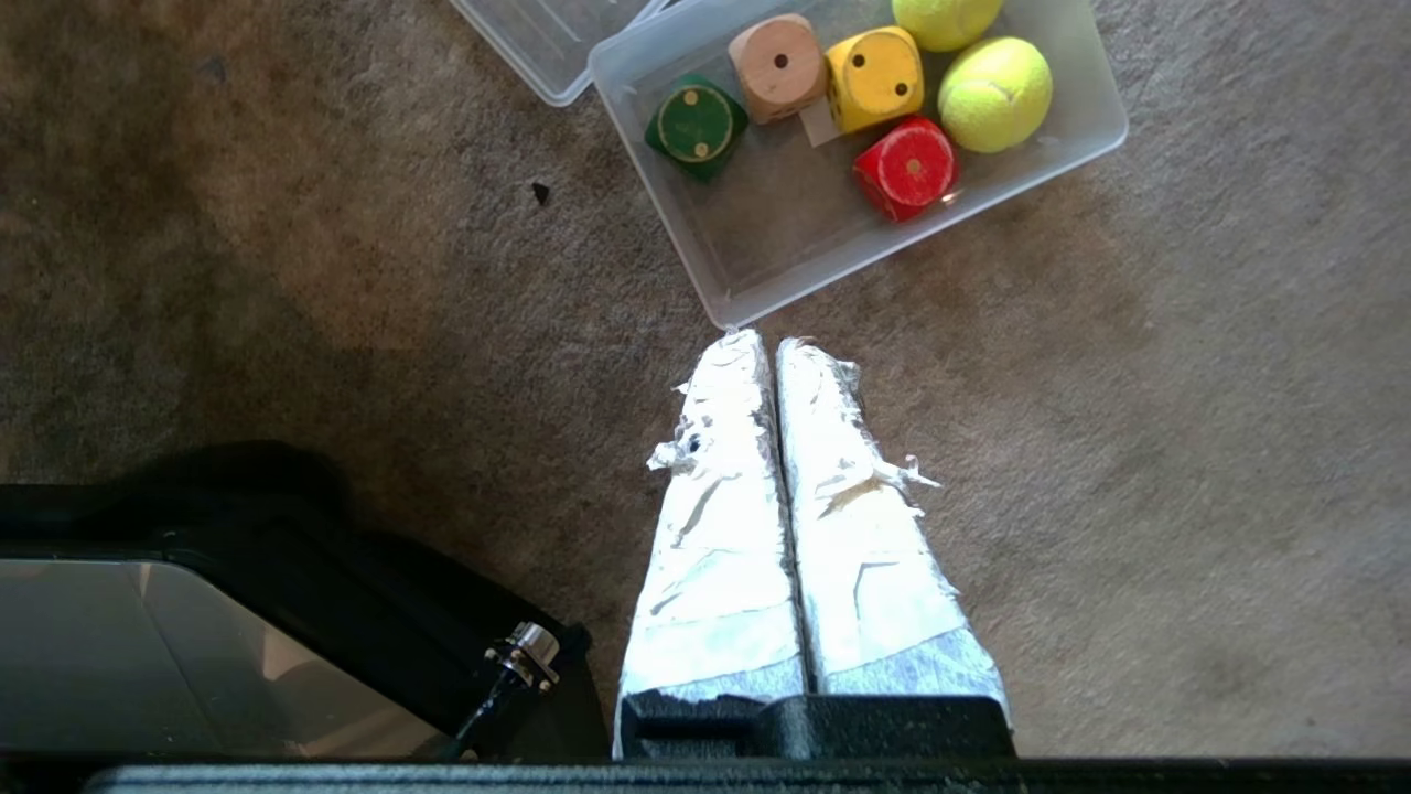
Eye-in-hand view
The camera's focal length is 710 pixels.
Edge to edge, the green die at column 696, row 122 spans 50 millimeters.
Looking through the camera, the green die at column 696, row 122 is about 427 millimeters away.
